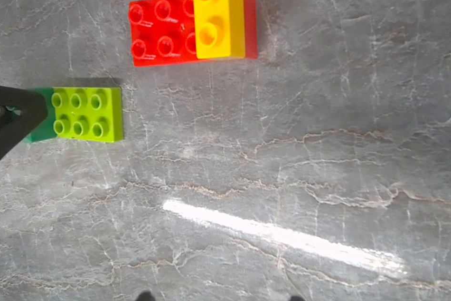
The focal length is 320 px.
Operator: Please tell me the depth of the lime-green brick located at column 88, row 109 as seen from the camera.
Robot: 0.200 meters
Operator: Does a 0.02 meters opening suffice to grasp the lime-green brick located at column 88, row 109 across its width?
Robot: no
